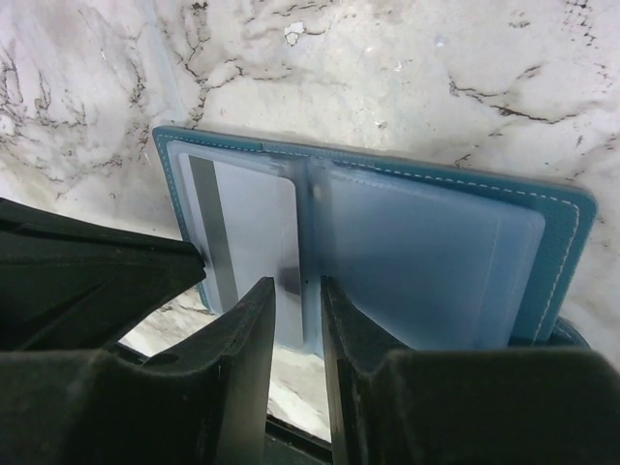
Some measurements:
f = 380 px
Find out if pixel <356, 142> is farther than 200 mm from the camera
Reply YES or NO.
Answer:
NO
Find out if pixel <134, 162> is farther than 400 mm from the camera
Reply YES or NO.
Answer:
NO
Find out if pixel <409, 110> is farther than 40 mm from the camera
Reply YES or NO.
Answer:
YES
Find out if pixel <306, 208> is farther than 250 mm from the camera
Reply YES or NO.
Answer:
NO
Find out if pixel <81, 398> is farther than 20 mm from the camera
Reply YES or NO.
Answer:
YES
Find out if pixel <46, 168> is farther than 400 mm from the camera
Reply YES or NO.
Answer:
NO
